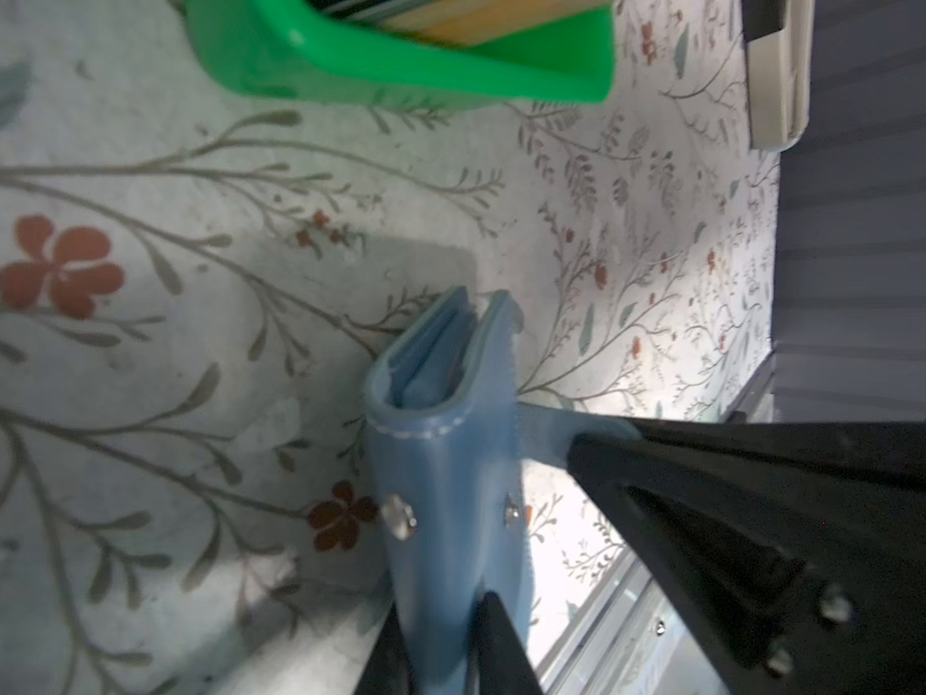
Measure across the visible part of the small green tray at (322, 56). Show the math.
Real span ≈ 9.3 cm
Edges: (195, 51), (614, 60)
Span in the image = √((614 - 195)² + (60 - 51)²) = 419 px
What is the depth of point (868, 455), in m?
0.096
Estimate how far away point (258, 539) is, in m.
0.094
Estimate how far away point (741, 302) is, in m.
0.400
